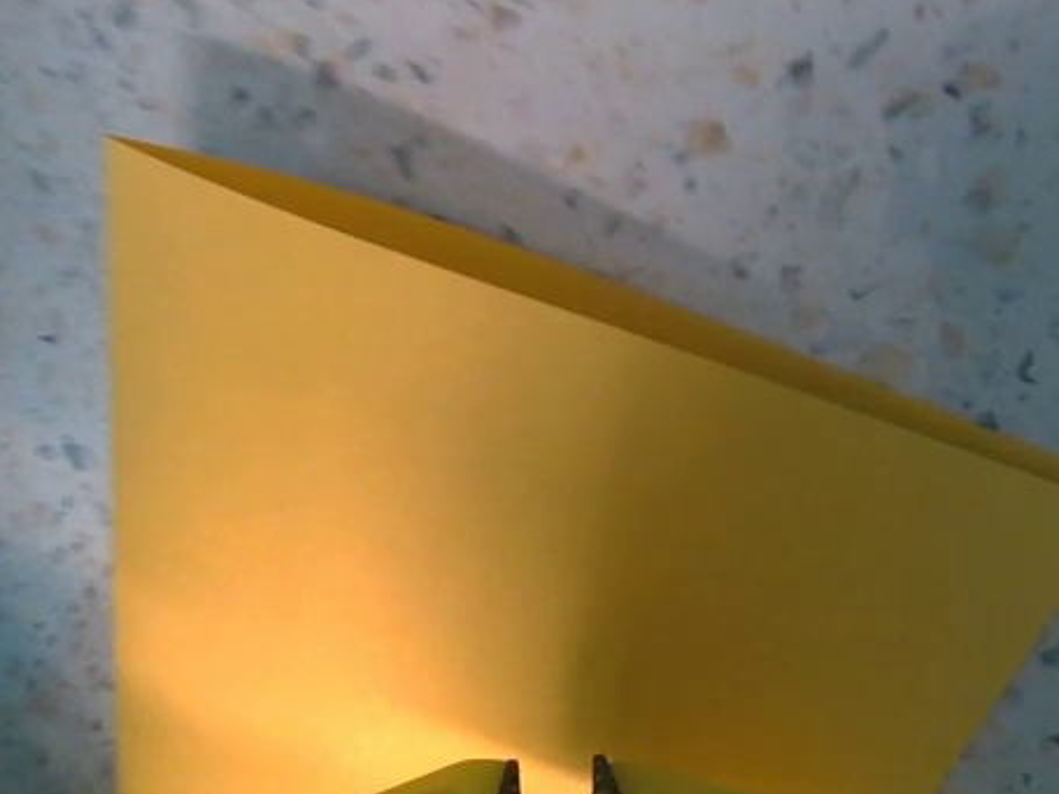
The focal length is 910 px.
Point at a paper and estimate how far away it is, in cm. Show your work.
Location: (443, 515)
Opposite edges: (116, 497), (951, 761)
Span in the image = sqrt((951 - 116)^2 + (761 - 497)^2) = 876 px
True span ≈ 10.0 cm
Depth = focal length * true span / span in the image = 910 * 10.0 / 876 = 10.4 cm
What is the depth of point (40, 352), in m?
0.124
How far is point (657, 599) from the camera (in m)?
0.088
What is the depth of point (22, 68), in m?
0.111
